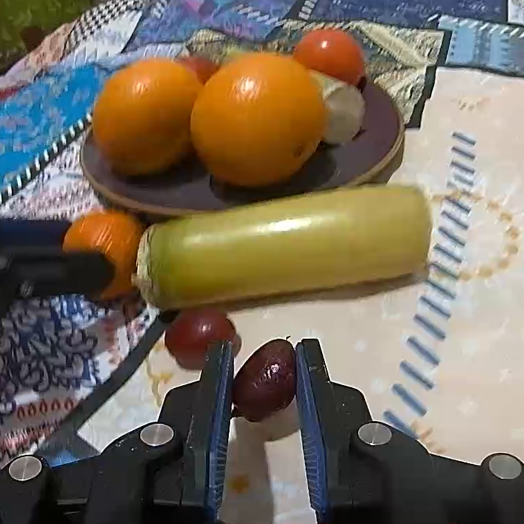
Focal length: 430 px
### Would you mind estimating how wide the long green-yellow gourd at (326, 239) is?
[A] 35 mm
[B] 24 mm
A

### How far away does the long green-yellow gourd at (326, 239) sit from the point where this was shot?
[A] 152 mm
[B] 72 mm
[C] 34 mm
A

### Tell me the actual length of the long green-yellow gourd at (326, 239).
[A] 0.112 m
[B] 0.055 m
A

